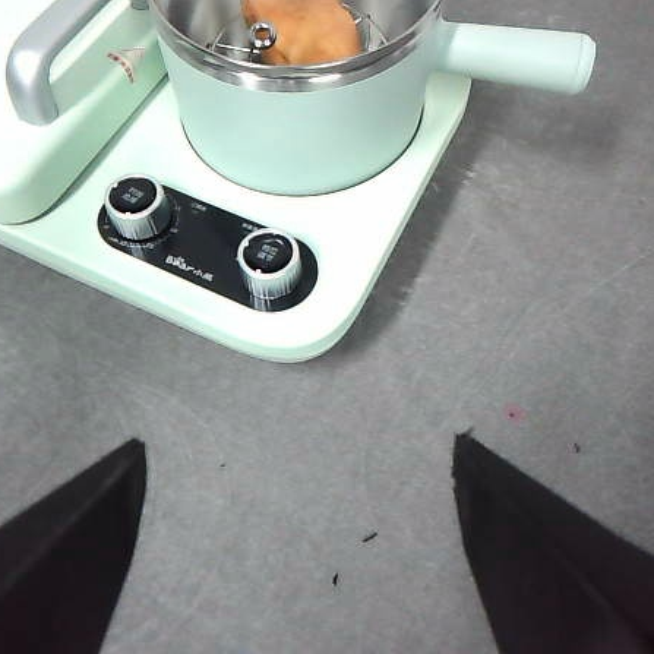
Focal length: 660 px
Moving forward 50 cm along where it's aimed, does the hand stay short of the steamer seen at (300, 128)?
nope
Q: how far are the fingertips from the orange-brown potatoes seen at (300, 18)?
approximately 28.5 cm
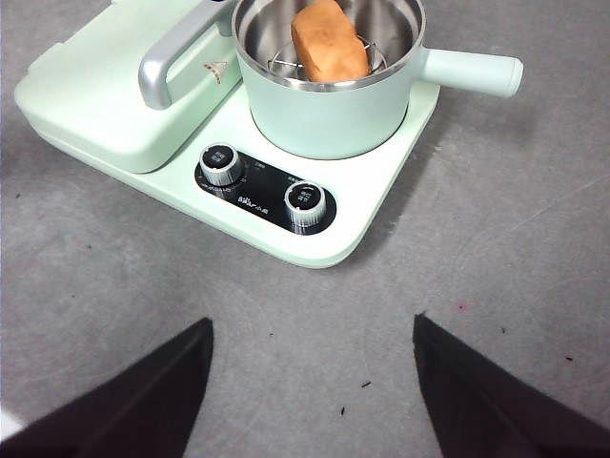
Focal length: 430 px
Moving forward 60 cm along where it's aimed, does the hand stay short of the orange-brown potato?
nope
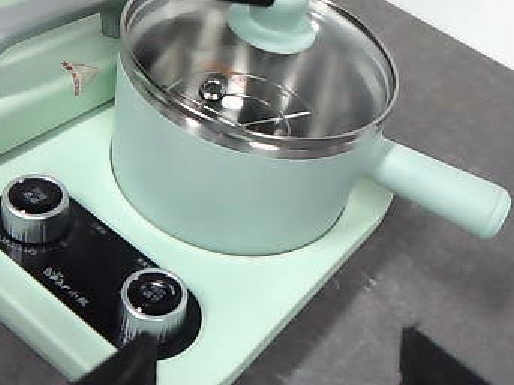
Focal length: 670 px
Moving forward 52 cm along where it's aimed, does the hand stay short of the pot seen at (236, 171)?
nope
